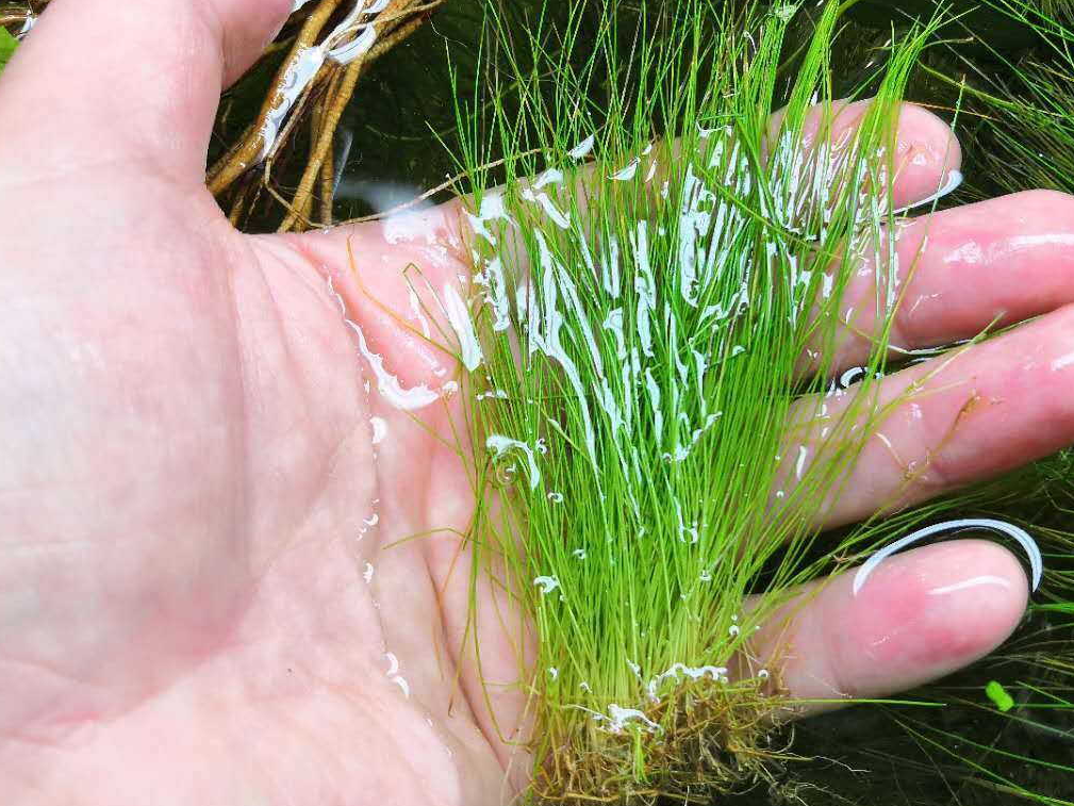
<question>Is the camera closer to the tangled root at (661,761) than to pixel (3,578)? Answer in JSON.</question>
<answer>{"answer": false}</answer>
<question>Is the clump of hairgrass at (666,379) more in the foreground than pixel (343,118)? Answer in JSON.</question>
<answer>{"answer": true}</answer>
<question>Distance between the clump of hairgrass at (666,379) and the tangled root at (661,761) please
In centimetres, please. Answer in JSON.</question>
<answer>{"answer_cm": 4.9}</answer>
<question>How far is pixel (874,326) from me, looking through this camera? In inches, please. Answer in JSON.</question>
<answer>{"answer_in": 8.5}</answer>
